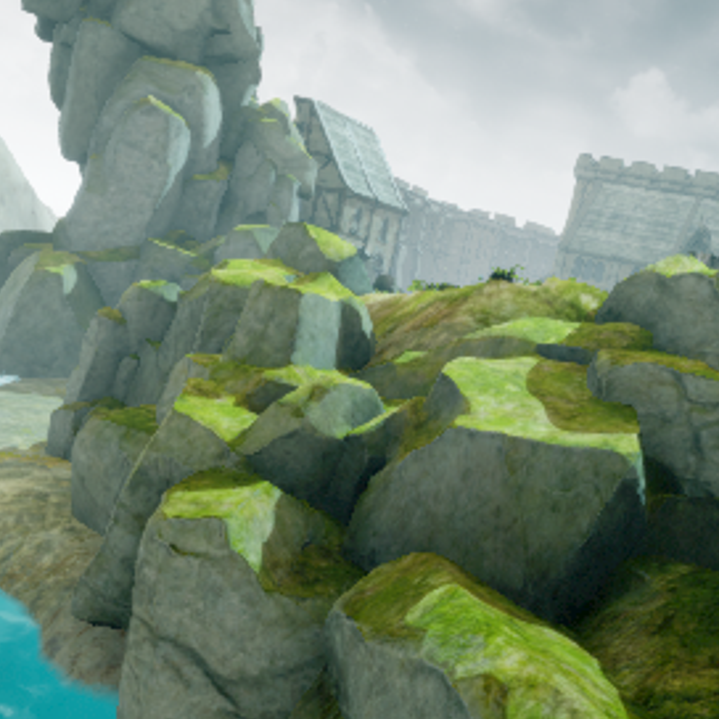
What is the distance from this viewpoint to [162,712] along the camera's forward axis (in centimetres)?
1367

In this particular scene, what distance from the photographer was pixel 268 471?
15861 mm

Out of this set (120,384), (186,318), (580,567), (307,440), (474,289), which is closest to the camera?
(580,567)

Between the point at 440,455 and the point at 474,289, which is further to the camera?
the point at 474,289

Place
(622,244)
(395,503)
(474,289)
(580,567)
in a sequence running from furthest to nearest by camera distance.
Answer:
(622,244) → (474,289) → (395,503) → (580,567)

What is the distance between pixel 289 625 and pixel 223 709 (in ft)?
5.19

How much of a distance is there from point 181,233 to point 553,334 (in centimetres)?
3389

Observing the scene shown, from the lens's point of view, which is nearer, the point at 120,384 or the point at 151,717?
the point at 151,717

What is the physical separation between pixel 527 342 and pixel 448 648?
9.41m

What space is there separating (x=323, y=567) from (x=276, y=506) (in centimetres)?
130

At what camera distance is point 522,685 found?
8.80 m

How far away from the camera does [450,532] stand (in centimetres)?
1359

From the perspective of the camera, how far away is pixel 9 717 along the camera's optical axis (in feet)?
53.4

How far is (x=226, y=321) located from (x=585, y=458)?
12462mm

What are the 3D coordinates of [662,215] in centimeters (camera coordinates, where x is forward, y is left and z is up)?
(6983, -2636, 1247)

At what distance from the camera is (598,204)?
239 feet

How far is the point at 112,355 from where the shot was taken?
28.7 m

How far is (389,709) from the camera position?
35.0 feet

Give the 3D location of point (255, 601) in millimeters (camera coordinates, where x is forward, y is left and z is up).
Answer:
(13495, 1471, -3735)

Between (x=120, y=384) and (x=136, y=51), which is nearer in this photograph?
(x=120, y=384)

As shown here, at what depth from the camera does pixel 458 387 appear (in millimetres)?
15972

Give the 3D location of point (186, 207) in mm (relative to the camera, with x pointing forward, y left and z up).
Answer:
(49095, 8831, 8191)

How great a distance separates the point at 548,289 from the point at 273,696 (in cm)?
1201
